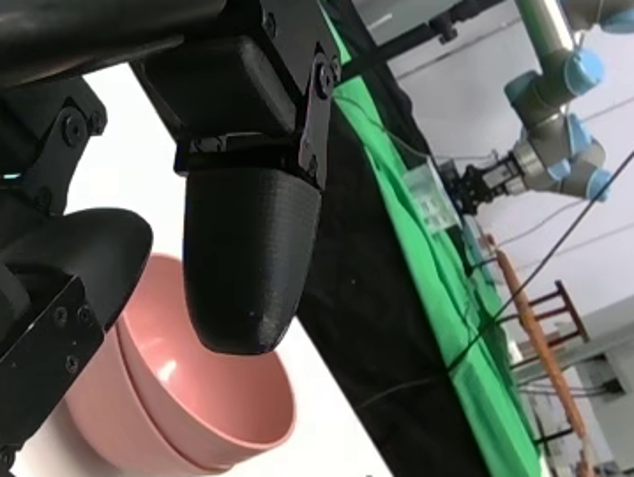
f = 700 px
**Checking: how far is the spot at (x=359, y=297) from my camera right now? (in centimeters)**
Its depth is about 109.5 centimeters.

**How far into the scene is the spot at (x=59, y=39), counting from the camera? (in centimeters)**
Close to 6.9 centimeters.

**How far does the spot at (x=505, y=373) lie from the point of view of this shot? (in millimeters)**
I'd estimate 1411 millimeters.

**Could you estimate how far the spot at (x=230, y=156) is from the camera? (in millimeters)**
Estimated at 135 millimeters.

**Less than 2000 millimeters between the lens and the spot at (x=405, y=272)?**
yes

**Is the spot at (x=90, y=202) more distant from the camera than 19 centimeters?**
yes

